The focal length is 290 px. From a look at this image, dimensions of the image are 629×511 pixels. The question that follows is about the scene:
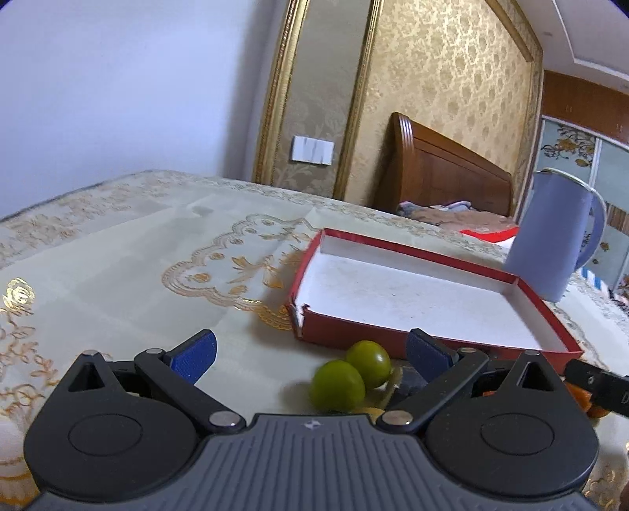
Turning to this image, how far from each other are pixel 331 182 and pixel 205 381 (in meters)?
1.054

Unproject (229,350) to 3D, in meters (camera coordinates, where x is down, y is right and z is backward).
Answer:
(0.064, -0.059, -0.201)

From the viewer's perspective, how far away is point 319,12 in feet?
2.555

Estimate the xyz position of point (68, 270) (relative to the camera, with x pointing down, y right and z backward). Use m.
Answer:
(0.010, -0.252, -0.229)

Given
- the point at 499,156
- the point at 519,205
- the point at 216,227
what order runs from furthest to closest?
the point at 519,205 > the point at 499,156 > the point at 216,227

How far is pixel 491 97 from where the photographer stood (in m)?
1.623

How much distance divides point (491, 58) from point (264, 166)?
1.966m

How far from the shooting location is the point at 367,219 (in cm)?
60.5

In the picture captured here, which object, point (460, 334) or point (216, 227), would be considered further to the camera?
point (216, 227)

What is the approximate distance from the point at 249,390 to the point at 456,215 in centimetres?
140.5

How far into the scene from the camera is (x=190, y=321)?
0.220 meters

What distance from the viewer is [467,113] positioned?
1.535 meters

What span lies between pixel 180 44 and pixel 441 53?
1.338 meters

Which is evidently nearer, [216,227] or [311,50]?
[216,227]

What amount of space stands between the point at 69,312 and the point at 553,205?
680 millimetres

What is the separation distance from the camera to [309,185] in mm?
1087

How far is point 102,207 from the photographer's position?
0.403 m

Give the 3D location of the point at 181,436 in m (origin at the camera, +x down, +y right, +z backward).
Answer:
(0.037, -0.028, -0.050)

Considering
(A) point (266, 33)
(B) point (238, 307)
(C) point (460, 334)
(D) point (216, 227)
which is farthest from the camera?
(A) point (266, 33)

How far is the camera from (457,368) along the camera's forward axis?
0.080m

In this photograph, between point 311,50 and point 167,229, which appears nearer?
point 167,229

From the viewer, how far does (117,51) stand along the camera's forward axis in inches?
21.34

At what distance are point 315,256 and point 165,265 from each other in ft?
0.572
